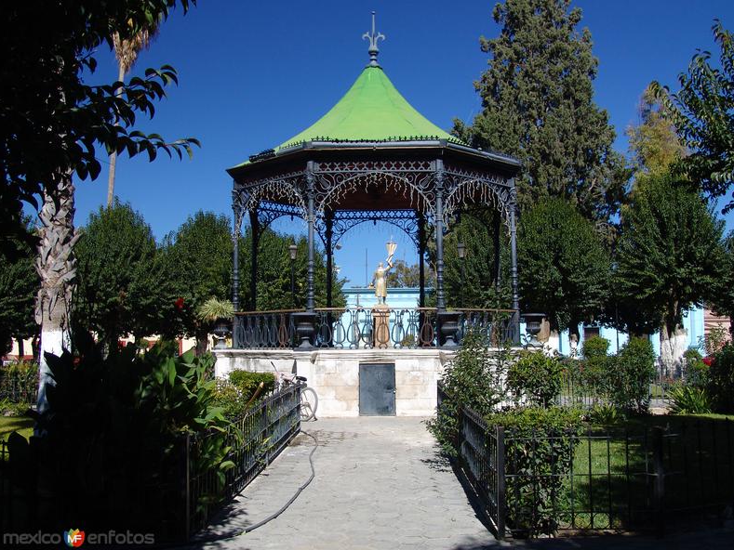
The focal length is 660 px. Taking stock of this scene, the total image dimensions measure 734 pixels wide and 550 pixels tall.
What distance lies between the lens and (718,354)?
16.7 meters

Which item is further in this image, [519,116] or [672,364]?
[519,116]

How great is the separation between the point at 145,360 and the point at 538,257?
25590 millimetres

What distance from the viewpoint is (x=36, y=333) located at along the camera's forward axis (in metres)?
27.4

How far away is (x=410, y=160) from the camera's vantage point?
14.9 metres

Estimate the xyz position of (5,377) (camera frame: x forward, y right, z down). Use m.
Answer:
(19.26, -10.57, 3.00)

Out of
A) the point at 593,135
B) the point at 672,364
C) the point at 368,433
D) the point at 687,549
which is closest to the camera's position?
the point at 687,549

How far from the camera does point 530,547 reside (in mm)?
5852

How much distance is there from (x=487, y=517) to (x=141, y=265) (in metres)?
24.8

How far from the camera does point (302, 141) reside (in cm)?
1503

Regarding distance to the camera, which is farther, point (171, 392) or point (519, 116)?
point (519, 116)

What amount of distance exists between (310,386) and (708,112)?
947 centimetres

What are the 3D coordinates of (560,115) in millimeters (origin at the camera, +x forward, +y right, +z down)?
(34541, 10155, -8373)

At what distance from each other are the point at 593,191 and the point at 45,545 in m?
33.5

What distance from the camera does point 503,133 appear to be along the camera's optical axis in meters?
34.8

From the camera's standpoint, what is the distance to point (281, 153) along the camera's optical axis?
49.4 feet

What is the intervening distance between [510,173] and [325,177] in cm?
474

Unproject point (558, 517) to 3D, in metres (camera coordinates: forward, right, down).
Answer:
(6.20, 1.80, 2.29)

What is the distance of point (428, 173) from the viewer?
14.9 meters

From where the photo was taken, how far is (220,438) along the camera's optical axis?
268 inches

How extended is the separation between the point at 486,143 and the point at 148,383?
31.2m

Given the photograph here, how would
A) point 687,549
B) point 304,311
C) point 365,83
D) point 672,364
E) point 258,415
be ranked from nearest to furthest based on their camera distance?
point 687,549 → point 258,415 → point 304,311 → point 365,83 → point 672,364
